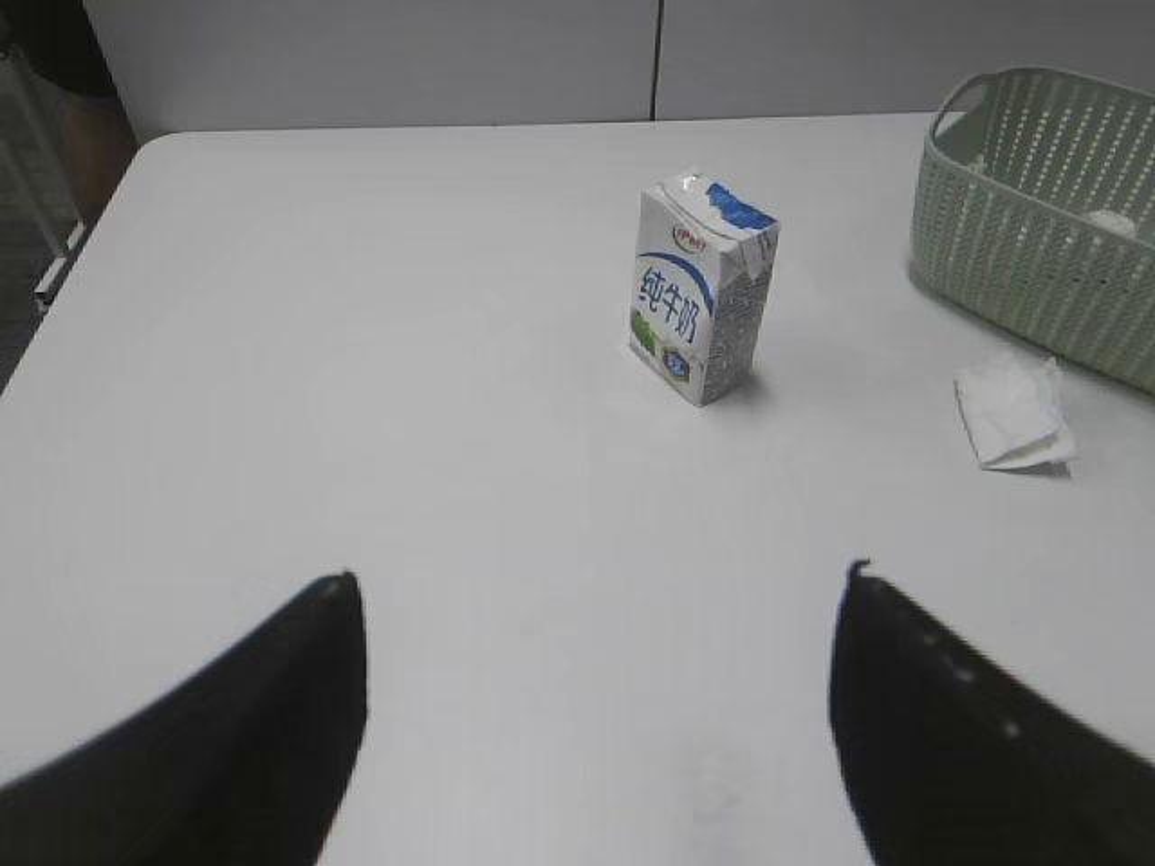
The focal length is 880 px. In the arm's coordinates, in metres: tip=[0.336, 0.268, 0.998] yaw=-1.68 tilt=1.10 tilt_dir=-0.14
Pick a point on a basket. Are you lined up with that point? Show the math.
Basket: pixel (1049, 215)
Going straight down, the gripper lands: below the picture
Offset right in the picture ≈ 0.241 m
Offset up in the picture ≈ 0.322 m
Picture right, in the arm's axes = (cos(yaw), sin(yaw)) = (cos(-1.68), sin(-1.68)) = (-0.109, -0.994)
Picture up, in the arm's axes = (-sin(yaw), cos(yaw)) = (0.994, -0.109)
Move = offset right × picture right + offset up × picture up = 0.241 × (-0.109, -0.994) + 0.322 × (0.994, -0.109) = (0.294, -0.275) m
Goal = tip + move = (0.336, 0.268) + (0.294, -0.275) = (0.630, -0.007) m
Length of the move = √(0.294² + (-0.275)²) = 0.403 m
Lined up (within 0.02 m)? 0.403 ≥ 0.02, so no
